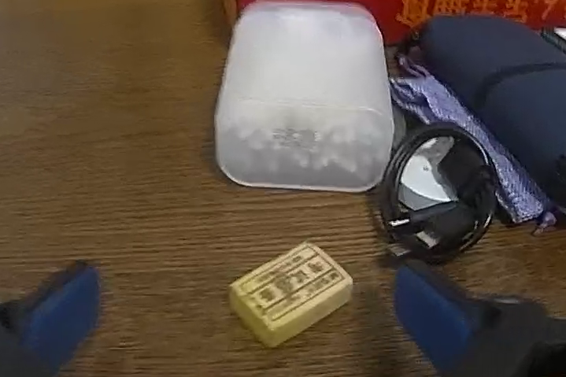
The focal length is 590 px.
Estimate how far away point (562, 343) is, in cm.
8.2
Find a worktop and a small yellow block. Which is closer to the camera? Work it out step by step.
Worktop: at (16, 101), depth ≈ 27.8 cm
Small yellow block: at (290, 303), depth ≈ 16.2 cm
Compare the depths: 16.2 < 27.8
Answer: small yellow block
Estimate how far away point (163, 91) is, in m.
0.283
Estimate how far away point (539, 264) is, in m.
0.183
